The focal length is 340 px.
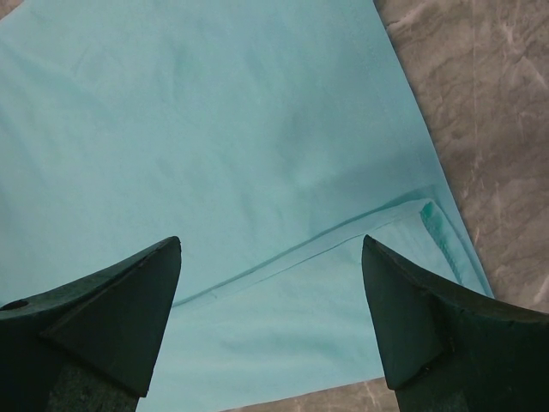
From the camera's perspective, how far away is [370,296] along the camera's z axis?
134 mm

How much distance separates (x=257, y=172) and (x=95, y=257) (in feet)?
0.54

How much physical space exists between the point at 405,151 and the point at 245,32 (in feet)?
0.39

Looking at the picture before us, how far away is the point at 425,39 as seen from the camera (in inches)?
7.12

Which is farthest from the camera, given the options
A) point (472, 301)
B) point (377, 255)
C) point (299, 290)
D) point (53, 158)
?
point (53, 158)

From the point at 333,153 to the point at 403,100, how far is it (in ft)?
0.16

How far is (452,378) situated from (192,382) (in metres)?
0.27

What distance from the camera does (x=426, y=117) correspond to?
0.625 feet

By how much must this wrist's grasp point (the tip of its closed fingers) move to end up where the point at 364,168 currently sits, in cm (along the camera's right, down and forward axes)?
(5.7, -4.0, 5.7)

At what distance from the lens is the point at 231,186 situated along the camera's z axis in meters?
0.23

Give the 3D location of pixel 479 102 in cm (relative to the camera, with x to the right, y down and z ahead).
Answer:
(10.8, -5.5, 18.2)

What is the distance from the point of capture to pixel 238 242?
24.2cm

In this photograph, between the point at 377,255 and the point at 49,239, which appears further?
the point at 49,239

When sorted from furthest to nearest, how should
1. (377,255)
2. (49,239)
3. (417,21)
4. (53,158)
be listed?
(49,239), (53,158), (417,21), (377,255)

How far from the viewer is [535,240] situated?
7.60 inches

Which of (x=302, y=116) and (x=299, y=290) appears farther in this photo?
(x=299, y=290)

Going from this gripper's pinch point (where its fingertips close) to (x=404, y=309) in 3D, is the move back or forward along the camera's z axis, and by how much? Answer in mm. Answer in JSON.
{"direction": "back", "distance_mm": 53}

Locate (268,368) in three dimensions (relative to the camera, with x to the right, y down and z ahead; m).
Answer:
(-0.010, 0.130, 0.265)

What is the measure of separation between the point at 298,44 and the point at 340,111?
46 millimetres

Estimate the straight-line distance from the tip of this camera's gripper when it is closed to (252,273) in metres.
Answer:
0.10

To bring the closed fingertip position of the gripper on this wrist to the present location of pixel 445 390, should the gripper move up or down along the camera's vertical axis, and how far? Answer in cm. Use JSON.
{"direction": "down", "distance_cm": 2.3}

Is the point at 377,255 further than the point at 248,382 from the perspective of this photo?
No

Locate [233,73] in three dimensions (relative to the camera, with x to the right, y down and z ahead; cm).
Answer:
(-3.0, -8.2, 21.1)

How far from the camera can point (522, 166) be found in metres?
0.18

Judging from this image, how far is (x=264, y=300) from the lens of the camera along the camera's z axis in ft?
0.82

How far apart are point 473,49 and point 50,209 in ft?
1.06

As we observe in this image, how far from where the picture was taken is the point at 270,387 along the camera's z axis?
27.0 cm
